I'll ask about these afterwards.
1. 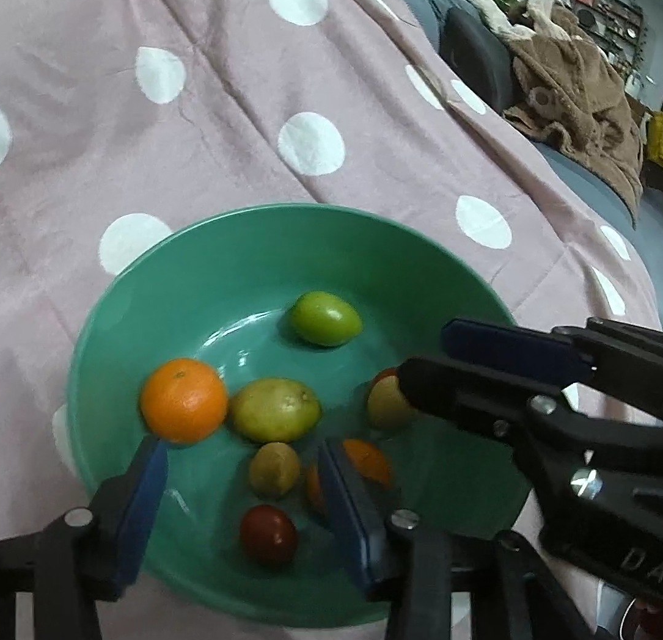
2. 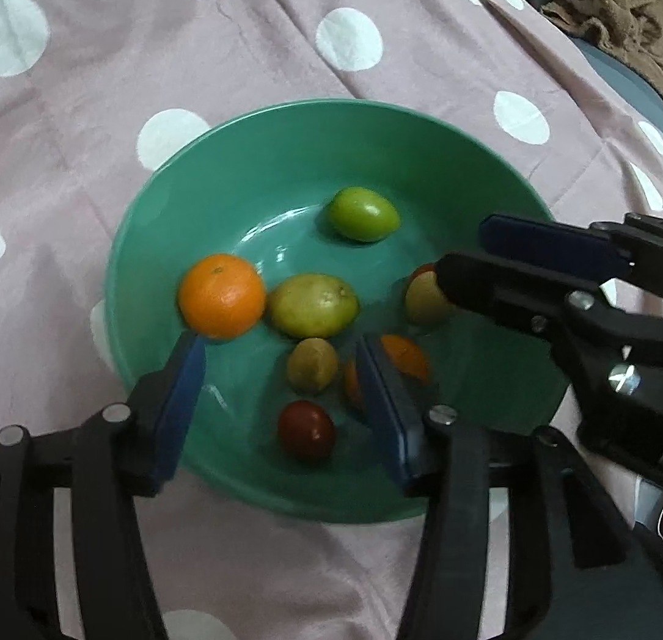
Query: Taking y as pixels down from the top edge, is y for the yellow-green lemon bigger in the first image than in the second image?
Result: yes
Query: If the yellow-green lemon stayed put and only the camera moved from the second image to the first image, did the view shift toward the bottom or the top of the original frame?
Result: the top
